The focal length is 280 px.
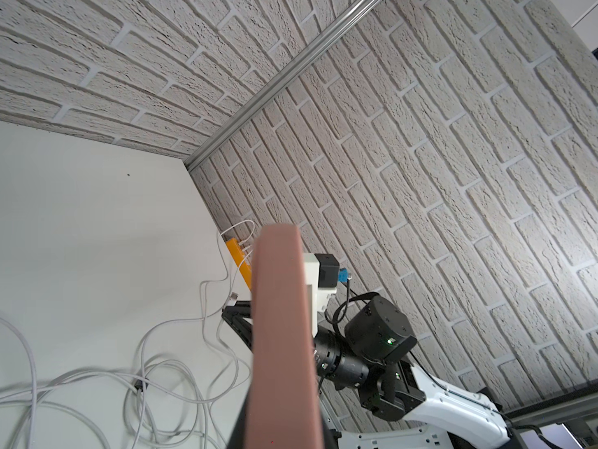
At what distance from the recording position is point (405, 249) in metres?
0.739

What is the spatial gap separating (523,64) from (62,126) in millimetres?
961

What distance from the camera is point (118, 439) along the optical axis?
35.1 centimetres

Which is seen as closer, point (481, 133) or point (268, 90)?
point (481, 133)

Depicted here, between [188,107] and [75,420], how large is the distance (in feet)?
1.960

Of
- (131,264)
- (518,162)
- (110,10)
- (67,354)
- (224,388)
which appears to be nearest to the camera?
(67,354)

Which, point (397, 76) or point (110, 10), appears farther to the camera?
point (397, 76)

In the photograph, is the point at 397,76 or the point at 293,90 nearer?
the point at 397,76

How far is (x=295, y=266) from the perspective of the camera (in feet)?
0.269

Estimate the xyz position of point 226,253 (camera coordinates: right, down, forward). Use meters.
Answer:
(-0.211, 0.077, 0.780)

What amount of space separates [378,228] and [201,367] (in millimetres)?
522

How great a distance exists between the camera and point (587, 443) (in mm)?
648

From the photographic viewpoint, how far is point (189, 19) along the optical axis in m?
0.478

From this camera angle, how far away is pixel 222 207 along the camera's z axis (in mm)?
879

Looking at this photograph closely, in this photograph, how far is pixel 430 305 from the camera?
73.4cm

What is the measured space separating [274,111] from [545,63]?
626 mm

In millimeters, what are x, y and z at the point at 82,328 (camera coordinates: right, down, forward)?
(-314, 140, 380)

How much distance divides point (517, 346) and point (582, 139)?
451 millimetres

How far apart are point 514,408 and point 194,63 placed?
104.9cm

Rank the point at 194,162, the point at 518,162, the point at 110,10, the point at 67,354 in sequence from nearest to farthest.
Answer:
the point at 67,354 → the point at 110,10 → the point at 518,162 → the point at 194,162

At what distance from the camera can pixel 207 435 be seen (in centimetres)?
46.1

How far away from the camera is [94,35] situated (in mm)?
402

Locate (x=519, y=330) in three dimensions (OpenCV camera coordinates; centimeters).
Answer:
(51.8, 23.5, 68.7)
